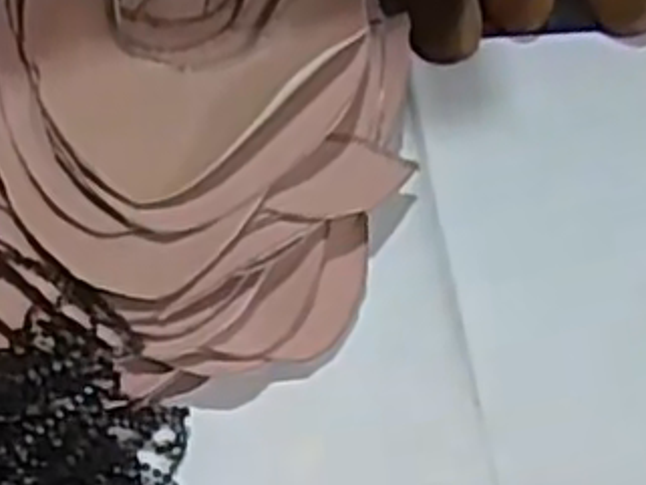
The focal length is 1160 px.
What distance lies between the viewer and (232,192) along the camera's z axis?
1.734 ft

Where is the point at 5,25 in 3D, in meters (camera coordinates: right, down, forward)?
(-0.158, -0.108, 0.576)

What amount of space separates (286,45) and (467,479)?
22.6 cm

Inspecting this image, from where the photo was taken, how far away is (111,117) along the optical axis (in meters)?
0.550

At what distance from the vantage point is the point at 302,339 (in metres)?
0.537

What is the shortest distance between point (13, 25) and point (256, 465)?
0.822 feet

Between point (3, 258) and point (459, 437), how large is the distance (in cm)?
22.7

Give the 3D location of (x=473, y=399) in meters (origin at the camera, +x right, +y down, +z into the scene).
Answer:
(0.068, 0.072, 0.539)

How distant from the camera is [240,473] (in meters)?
0.510

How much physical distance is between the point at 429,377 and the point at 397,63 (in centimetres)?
16.3

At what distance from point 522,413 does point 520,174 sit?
0.448 ft

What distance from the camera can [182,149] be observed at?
53.7cm

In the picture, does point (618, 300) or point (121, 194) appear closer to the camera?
point (121, 194)

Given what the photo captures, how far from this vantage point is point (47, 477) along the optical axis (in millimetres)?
463

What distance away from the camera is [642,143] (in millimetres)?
635

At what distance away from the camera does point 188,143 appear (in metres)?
0.538

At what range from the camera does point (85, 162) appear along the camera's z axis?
537 mm

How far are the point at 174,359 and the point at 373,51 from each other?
0.190m

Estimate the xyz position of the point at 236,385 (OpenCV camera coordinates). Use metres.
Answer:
(-0.039, 0.065, 0.522)
